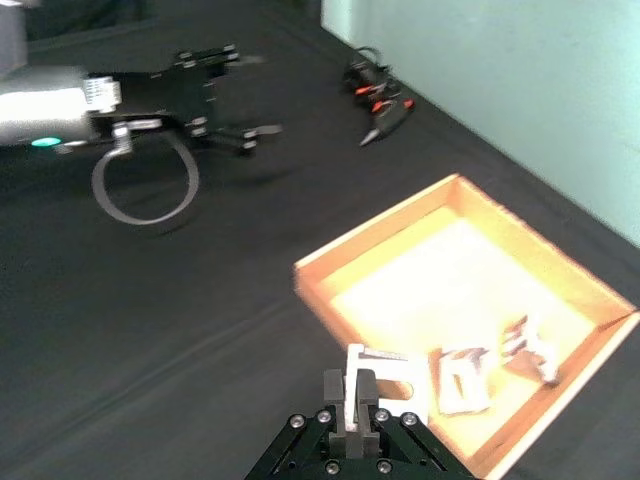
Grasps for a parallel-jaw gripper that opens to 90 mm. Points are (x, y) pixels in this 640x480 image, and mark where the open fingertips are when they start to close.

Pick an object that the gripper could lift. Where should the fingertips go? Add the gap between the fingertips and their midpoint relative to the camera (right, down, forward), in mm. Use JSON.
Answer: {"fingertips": [[427, 356], [493, 363]], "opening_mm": 52, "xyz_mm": [111, 93, 307]}

